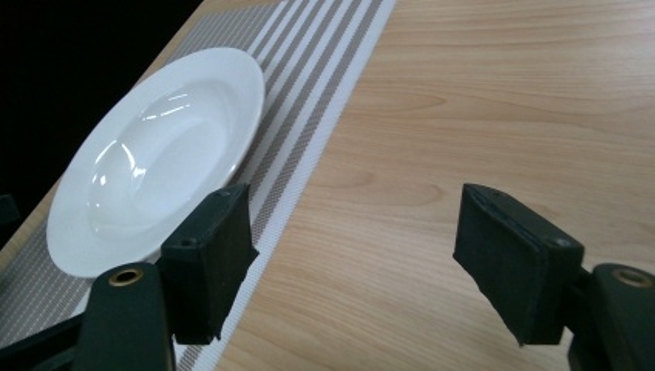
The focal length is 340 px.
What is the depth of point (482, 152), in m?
0.180
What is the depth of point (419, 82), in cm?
22.5
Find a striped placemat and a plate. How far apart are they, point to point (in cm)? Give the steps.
Striped placemat: pixel (308, 37), depth ≈ 31.2 cm
Plate: pixel (159, 153), depth ≈ 31.1 cm
Difference across the image ≈ 17.5 cm
Depth difference = 31.2 - 31.1 = 0.1 cm
Total distance = sqrt(difference across the image^2 + depth difference^2) = sqrt(17.5^2 + 0.1^2) = 17.5 cm
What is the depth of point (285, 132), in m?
0.256
